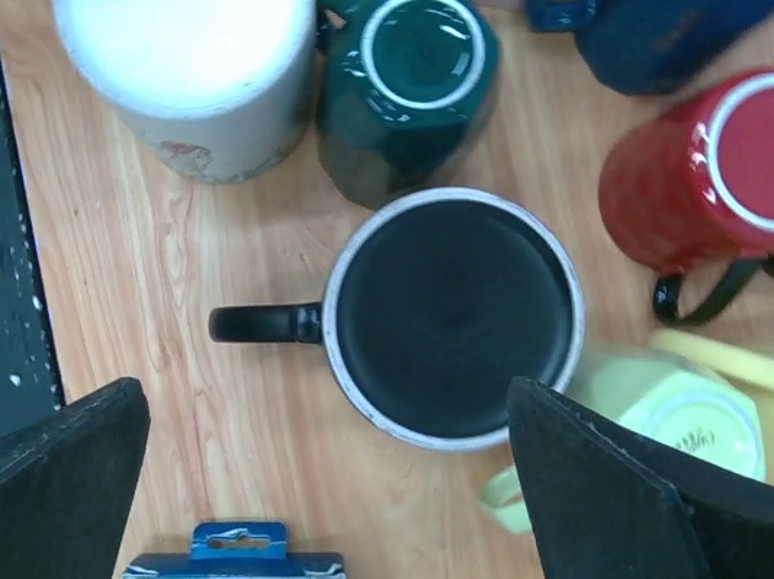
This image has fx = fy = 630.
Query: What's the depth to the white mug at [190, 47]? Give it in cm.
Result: It's 23.3 cm away.
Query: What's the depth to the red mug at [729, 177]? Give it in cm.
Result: It's 27.0 cm away.
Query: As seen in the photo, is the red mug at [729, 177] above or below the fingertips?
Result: The red mug at [729, 177] appears above the fingertips in the photo.
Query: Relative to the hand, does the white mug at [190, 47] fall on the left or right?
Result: I'd say left.
